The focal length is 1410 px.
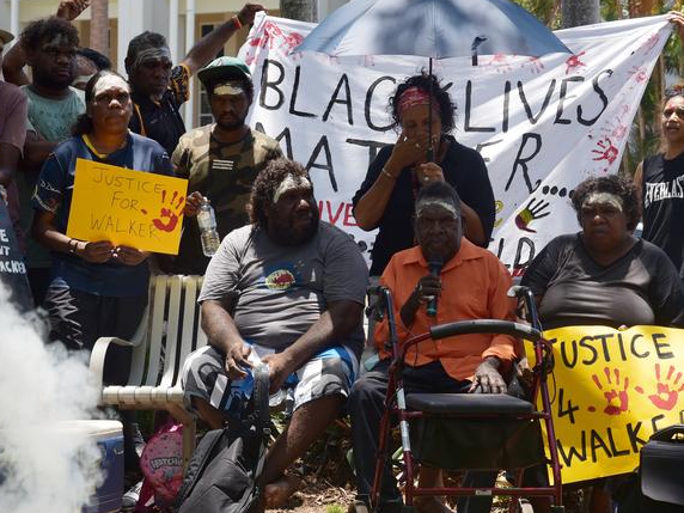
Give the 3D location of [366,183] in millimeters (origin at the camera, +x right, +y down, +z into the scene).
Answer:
(124, -368, 7118)

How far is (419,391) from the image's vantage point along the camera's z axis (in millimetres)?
6242

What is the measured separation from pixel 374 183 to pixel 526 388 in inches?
55.1

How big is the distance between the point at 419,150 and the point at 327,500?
1.92 metres

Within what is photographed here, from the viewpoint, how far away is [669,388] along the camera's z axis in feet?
20.4

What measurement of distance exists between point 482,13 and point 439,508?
249cm

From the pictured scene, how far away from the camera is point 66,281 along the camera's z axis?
7.07m

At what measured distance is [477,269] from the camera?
20.9 feet

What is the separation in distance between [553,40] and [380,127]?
5.09 ft

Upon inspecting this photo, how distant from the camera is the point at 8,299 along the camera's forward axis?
653cm

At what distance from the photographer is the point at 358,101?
28.4ft

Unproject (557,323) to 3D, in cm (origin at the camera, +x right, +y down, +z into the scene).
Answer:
(101, 31, 657)

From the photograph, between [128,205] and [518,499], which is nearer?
[518,499]

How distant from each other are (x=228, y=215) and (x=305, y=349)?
123 centimetres

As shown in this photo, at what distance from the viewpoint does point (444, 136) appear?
708cm

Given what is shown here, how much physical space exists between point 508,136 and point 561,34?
2.66ft

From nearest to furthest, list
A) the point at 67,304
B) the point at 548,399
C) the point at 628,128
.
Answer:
the point at 548,399
the point at 67,304
the point at 628,128

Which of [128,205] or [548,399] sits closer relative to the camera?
[548,399]

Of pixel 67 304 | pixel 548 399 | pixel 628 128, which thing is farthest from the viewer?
pixel 628 128

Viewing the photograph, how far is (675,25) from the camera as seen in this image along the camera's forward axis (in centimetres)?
815

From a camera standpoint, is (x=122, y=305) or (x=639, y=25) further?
(x=639, y=25)

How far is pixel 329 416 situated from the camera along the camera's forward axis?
652cm

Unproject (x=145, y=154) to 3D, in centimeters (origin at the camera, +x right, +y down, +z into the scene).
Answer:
(-101, -52, 726)
